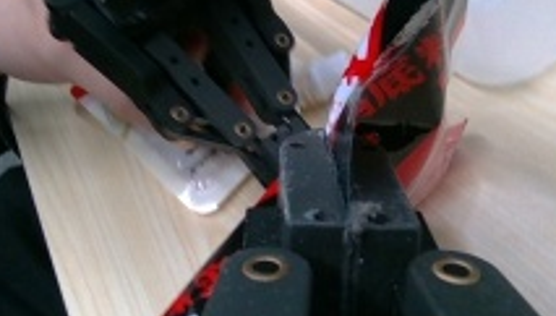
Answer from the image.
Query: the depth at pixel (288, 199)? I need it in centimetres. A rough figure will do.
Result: 8
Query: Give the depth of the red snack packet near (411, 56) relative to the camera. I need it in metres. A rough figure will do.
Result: 0.10
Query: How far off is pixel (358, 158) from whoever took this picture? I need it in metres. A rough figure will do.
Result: 0.10
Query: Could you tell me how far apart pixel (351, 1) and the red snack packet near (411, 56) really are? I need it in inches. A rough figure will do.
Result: 8
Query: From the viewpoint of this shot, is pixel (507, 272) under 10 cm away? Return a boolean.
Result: false
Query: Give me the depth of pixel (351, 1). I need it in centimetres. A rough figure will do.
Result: 30
